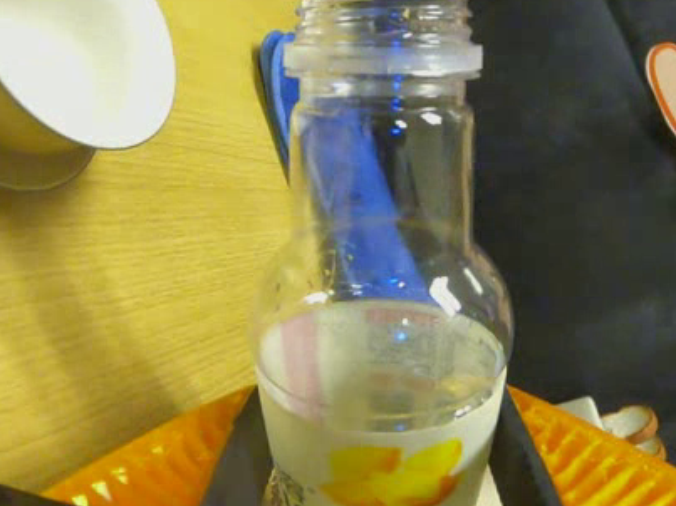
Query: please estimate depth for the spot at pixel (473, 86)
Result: 56.0 centimetres
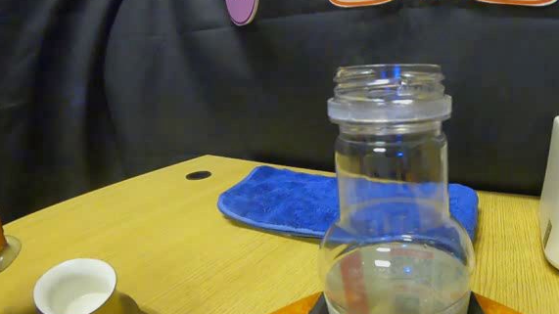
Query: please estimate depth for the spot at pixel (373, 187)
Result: 9.3 centimetres
